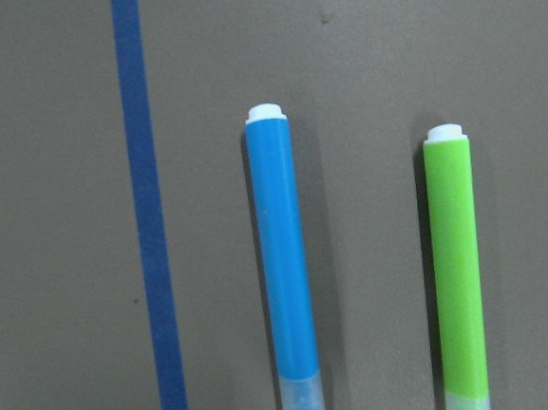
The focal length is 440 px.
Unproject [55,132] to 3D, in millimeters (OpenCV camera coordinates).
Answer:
(-81, -27, 161)

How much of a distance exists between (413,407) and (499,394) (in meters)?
0.03

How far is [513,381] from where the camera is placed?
0.552ft

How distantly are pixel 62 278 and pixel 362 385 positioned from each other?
12.0cm

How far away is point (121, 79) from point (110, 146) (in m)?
0.03

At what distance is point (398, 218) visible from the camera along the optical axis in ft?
0.54

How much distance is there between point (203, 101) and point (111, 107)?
3.4 cm

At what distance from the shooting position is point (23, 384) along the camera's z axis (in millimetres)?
161

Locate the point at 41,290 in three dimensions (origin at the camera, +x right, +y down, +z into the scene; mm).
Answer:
(-87, 32, 161)

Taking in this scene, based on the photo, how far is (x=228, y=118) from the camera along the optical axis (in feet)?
0.54

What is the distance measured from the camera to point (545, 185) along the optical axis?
0.17 meters

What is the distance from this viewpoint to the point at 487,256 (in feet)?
0.55

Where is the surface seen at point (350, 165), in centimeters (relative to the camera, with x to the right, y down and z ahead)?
(2.9, -1.5, 16.5)

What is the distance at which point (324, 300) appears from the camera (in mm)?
165

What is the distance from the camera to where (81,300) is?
162 millimetres

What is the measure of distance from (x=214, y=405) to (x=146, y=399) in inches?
1.00

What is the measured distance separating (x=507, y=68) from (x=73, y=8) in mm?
164

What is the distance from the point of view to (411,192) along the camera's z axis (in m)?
0.17
